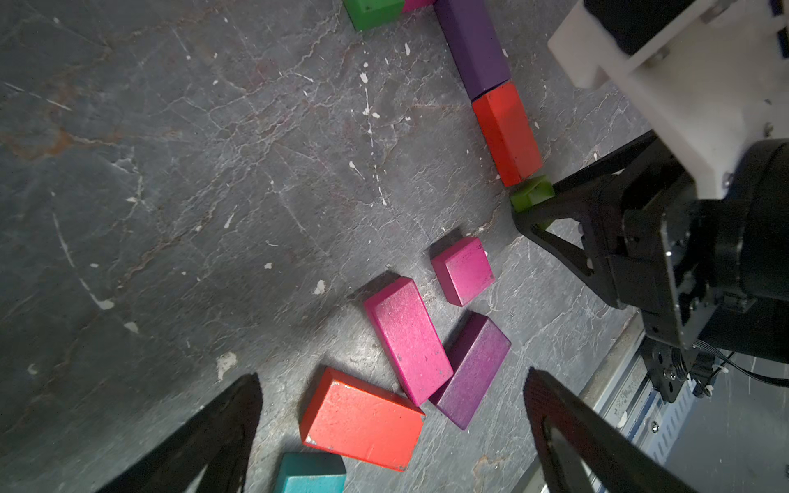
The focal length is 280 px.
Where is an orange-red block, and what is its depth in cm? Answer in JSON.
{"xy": [360, 422], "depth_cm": 13.9}
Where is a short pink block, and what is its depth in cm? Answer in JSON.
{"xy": [461, 266], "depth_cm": 16.8}
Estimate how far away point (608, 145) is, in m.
0.27
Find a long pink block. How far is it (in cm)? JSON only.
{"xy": [395, 309], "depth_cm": 14.8}
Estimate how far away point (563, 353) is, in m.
0.23
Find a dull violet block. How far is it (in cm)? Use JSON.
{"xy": [481, 348], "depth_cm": 17.4}
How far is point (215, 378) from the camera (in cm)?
12.5
